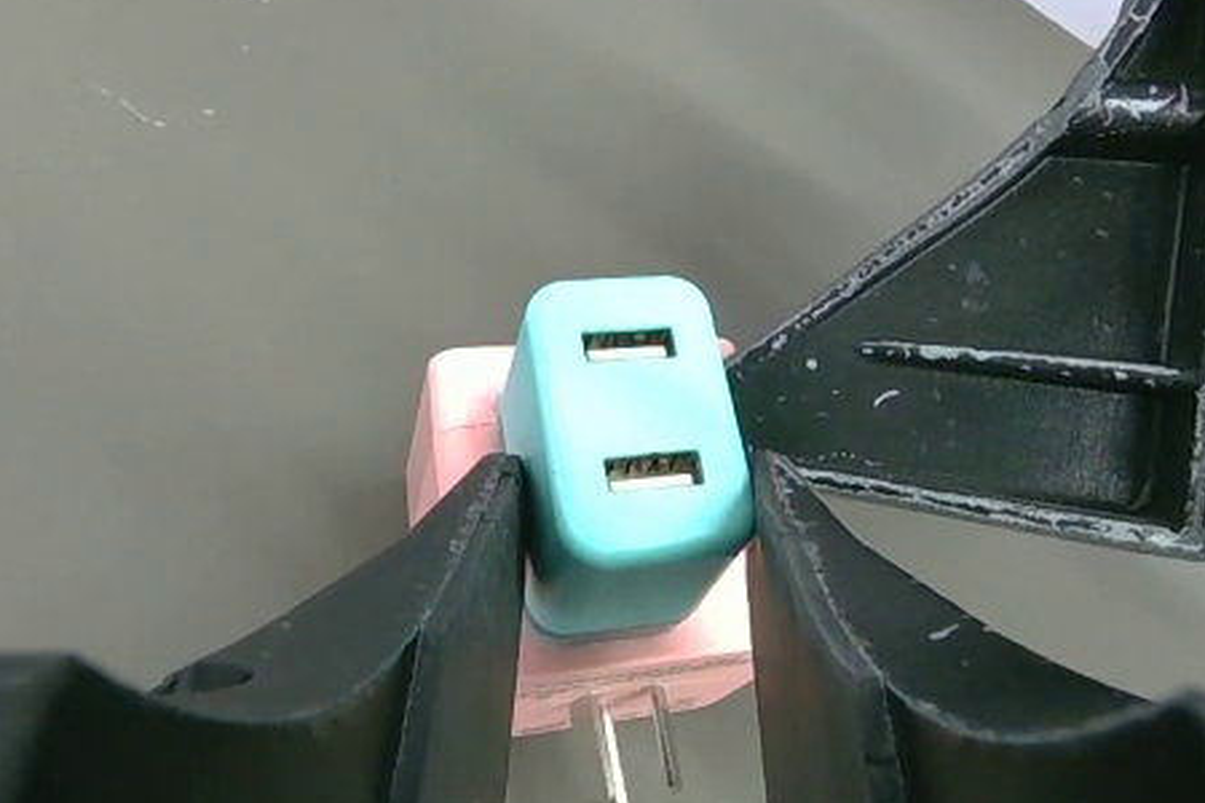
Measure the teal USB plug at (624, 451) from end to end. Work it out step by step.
Real span ~ 4.9 cm
Opposite edges: (599, 282), (651, 626)
Span in pixels = sqrt((651 - 599)**2 + (626 - 282)**2) = 348 px
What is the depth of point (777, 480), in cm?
13.1
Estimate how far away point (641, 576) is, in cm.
13.1
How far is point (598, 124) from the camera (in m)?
0.295
